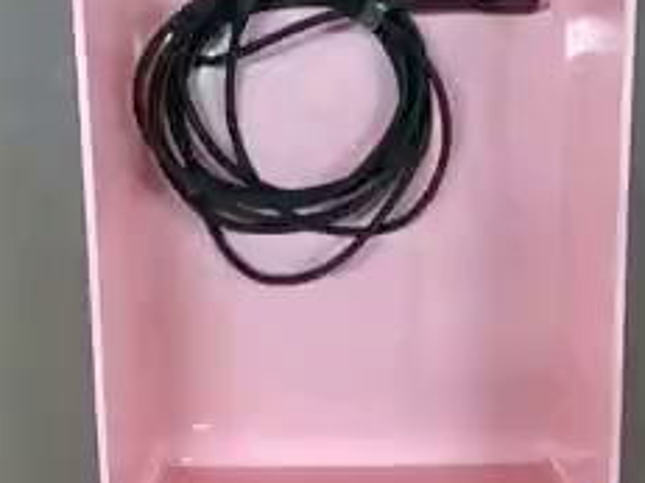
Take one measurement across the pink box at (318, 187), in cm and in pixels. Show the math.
Real size ≈ 24.3 cm
Opposite edges: (85, 187), (626, 187)
Size in pixels = 626 - 85 = 541 px
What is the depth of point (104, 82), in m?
0.500
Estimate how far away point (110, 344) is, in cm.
51.5
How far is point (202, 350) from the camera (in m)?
0.597
